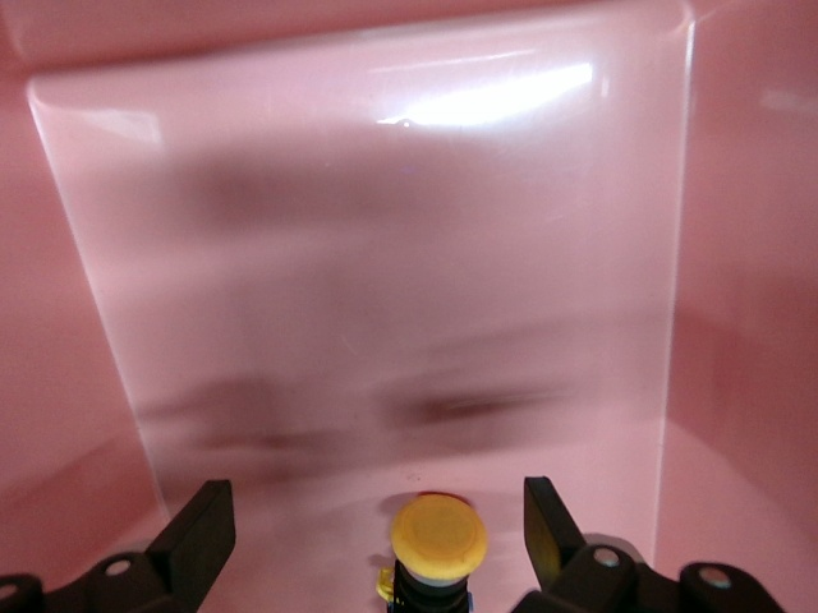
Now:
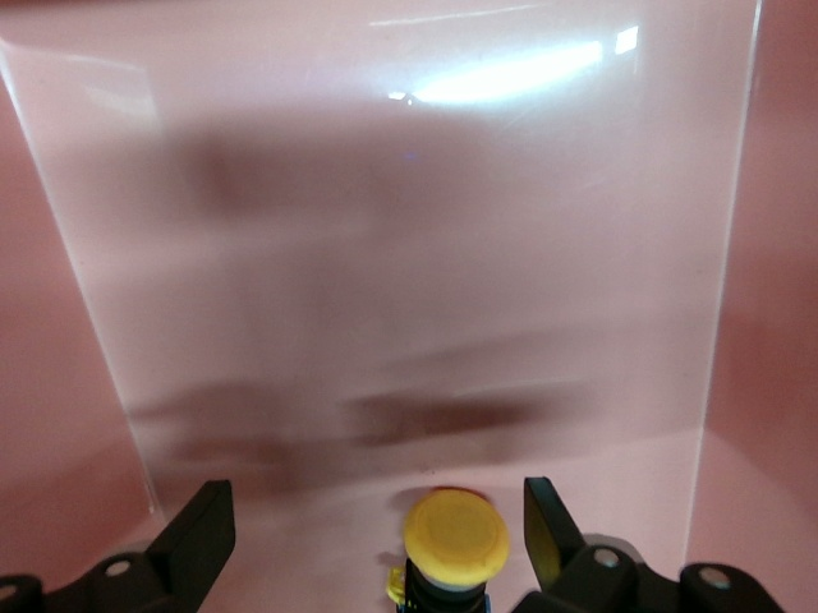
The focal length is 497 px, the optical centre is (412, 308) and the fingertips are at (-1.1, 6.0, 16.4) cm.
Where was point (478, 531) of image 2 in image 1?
[459, 531]
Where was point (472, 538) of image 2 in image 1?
[453, 537]
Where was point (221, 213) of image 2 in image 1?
[226, 229]
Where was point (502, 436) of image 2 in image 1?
[486, 436]
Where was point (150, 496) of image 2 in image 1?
[154, 493]
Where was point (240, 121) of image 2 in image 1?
[244, 151]
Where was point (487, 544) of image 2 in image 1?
[467, 542]
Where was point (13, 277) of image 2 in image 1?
[37, 288]
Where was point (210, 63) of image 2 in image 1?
[216, 107]
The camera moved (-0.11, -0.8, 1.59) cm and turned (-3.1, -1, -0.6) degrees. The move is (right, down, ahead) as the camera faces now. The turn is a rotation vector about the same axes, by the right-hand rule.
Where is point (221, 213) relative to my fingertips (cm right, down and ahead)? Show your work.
Match in image 1: (226, 229)
Lens distortion: small
Without the rotation = (226, 229) rotated by (3.1, 1, 0.6) degrees = (235, 200)
Shift in x = 235 - 221 = 14 px
Pixels from centre = 235 - 412 = -177 px
Depth = (focal length · move right - pixels from centre · move ahead) / shift = (497 · (-0.11) - (-177) · 1.59) / 14 = (-54.67 - (-281.43)) / 14 = 226.76 / 14 = 16.2 cm
Right of the camera = (x - centre x) · depth / focal length = (221 - 412) · 16.2 / 497 = -6.2 cm
Down from the camera = (y - centre y) · depth / focal length = (213 - 308) · 16.2 / 497 = -3.1 cm
Offset = (right, down, depth) - fingertips = (-6.2, -3.1, 16.2) - (-1.1, 6.0, 16.4) = (-5.1, -9.1, -0.2) cm
Between the fingers? no
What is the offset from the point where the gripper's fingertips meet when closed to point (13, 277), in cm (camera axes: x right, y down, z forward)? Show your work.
Match in image 1: (37, 288)
Lens distortion: small
Without the rotation = (37, 288) rotated by (3.1, 1, 0.6) degrees = (49, 258)
Shift in x = 49 - 13 = 36 px
Pixels from centre = 49 - 412 = -363 px
Depth = (focal length · move right - pixels from centre · move ahead) / shift = (497 · (-0.11) - (-363) · 1.59) / 36 = (-54.67 - (-577.17)) / 36 = 522.5 / 36 = 14.5 cm
Right of the camera ≈ -11.8 cm
Down from the camera ≈ -0.9 cm
Offset = (right, down, depth) - fingertips = (-11.8, -0.9, 14.5) - (-1.1, 6.0, 16.4) = (-10.7, -6.9, -1.9) cm
Between the fingers? no
